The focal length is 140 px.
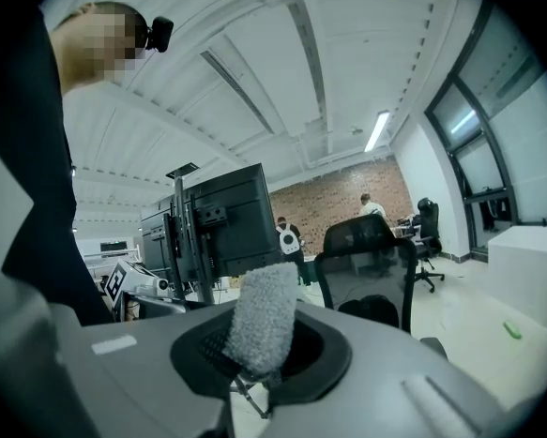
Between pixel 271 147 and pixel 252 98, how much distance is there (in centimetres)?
141.5

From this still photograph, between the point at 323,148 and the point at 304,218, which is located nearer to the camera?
the point at 323,148

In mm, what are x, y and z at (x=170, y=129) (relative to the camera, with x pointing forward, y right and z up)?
(1420, -1313, 1179)

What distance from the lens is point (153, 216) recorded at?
0.976 meters

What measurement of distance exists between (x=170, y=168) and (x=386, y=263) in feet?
10.850

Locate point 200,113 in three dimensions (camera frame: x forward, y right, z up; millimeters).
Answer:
(1520, -952, 1431)

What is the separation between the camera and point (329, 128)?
2195 mm

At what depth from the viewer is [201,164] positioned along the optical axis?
2564mm

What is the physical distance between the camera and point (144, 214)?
100.9 centimetres

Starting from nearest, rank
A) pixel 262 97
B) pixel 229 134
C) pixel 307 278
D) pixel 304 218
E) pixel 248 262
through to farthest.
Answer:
pixel 248 262, pixel 262 97, pixel 229 134, pixel 307 278, pixel 304 218

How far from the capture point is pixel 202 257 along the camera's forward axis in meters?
0.783

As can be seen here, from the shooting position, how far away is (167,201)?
98.5cm

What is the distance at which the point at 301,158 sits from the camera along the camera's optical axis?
287.4 centimetres

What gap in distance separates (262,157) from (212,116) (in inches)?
54.96

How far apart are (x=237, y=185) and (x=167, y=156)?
2.106 meters

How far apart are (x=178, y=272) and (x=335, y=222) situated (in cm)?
339.2

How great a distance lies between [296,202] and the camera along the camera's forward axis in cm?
376.6

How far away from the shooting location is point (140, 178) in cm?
218.6

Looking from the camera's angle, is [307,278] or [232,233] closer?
[232,233]

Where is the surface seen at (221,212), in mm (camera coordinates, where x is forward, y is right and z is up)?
(814, -307, 41)

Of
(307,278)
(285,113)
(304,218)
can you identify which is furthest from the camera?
(304,218)

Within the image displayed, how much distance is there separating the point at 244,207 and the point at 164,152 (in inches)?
85.49

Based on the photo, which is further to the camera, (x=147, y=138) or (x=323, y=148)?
(x=323, y=148)
